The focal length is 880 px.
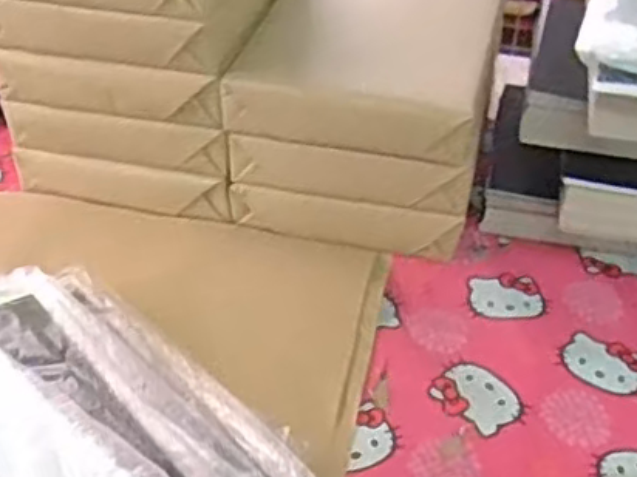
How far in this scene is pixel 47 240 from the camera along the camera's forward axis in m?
1.01

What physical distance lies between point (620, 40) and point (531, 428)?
377mm

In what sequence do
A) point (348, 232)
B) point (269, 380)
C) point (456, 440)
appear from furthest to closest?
1. point (348, 232)
2. point (269, 380)
3. point (456, 440)

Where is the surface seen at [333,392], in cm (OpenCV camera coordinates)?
(1.4, 14.6, 81.7)

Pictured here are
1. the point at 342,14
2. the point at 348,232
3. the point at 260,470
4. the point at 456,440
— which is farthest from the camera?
the point at 342,14

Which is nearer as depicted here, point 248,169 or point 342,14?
point 248,169

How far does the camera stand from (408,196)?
93.4 cm

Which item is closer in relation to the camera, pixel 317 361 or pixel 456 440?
pixel 456 440

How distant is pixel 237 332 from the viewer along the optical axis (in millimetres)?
1039

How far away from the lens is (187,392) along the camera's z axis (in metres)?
0.74

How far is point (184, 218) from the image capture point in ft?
3.32

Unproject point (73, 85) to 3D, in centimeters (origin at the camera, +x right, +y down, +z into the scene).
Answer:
(-26.1, -16.2, 94.8)

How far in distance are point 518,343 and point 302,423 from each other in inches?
9.28

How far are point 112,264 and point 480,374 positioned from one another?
446 millimetres

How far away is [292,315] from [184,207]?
0.581 feet

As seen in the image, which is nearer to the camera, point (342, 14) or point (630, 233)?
point (630, 233)

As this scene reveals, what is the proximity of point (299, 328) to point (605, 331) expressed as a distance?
1.133 ft

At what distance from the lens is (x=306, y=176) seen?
0.95 meters

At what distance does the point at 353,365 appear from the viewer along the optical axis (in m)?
0.83

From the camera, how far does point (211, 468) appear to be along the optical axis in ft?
2.19

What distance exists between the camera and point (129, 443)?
2.214ft

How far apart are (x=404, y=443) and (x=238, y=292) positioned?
333 mm

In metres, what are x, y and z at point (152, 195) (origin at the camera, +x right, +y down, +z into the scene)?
(-0.189, -0.049, 1.005)
